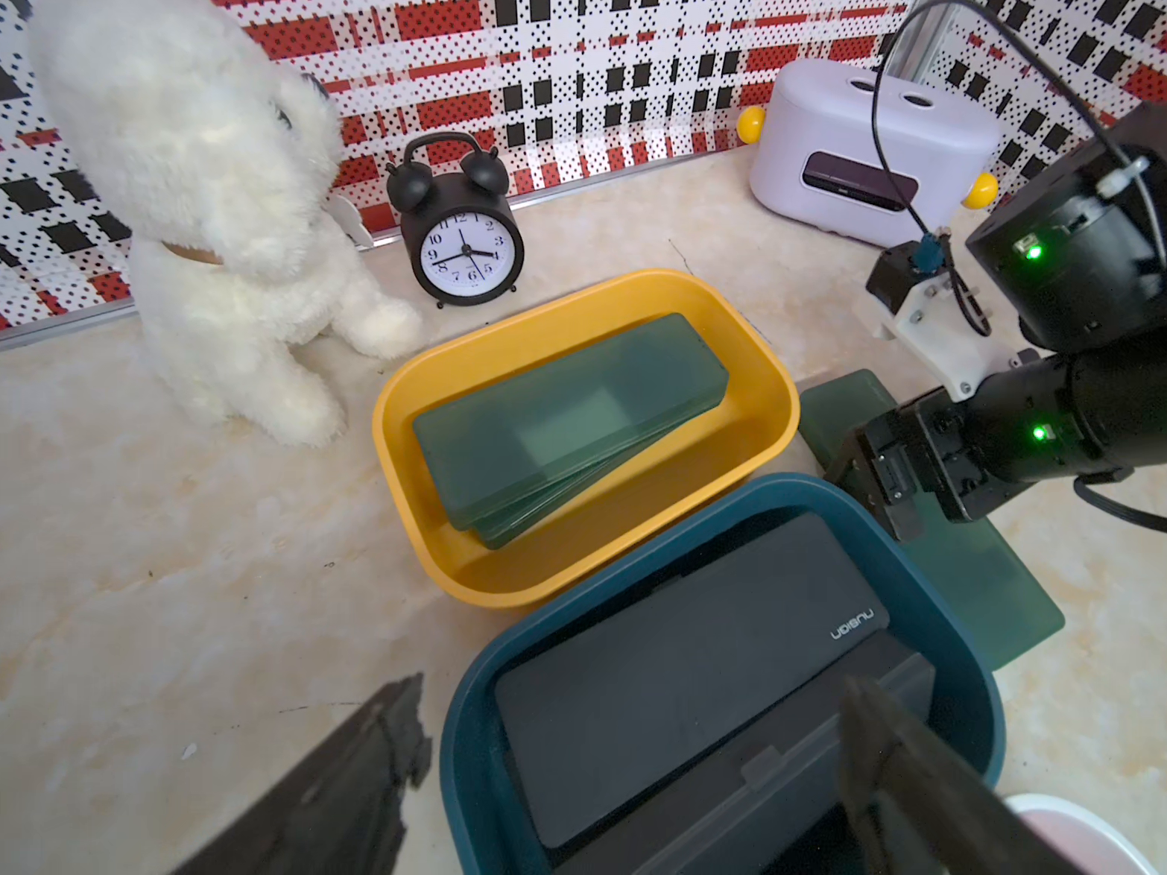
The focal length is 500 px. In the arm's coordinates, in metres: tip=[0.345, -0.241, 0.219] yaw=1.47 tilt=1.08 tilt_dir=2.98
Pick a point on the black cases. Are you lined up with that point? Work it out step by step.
Black cases: at (677, 678)
Where the gripper would land, going straight down: (591, 758)
Error right in the image ~ 0.039 m
Error up in the image ~ 0.030 m
Image right, in the arm's axes = (cos(yaw), sin(yaw)) = (cos(1.47), sin(1.47)) = (0.101, 0.995)
Image up, in the arm's axes = (-sin(yaw), cos(yaw)) = (-0.995, 0.101)
Move = error right * image right + error up * image up = 0.039 * (0.101, 0.995) + 0.030 * (-0.995, 0.101) = (-0.026, 0.042) m
Target = tip + move = (0.345, -0.241) + (-0.026, 0.042) = (0.319, -0.199) m
Distance to move = sqrt((-0.026)**2 + 0.042**2) = 0.049 m
Lined up (within 0.02 m)? 0.049 >= 0.02, so no
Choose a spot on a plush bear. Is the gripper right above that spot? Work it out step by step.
Plush bear: at (212, 212)
Where the gripper would land, going straight down: (591, 758)
Error right in the image ~ -0.179 m
Error up in the image ~ 0.187 m
Image right, in the arm's axes = (cos(yaw), sin(yaw)) = (cos(1.47), sin(1.47)) = (0.101, 0.995)
Image up, in the arm's axes = (-sin(yaw), cos(yaw)) = (-0.995, 0.101)
Move = error right * image right + error up * image up = -0.179 * (0.101, 0.995) + 0.187 * (-0.995, 0.101) = (-0.204, -0.159) m
Target = tip + move = (0.345, -0.241) + (-0.204, -0.159) = (0.141, -0.400) m
Distance to move = sqrt((-0.204)**2 + (-0.159)**2) = 0.259 m
Lined up (within 0.02 m)? 0.259 >= 0.02, so no
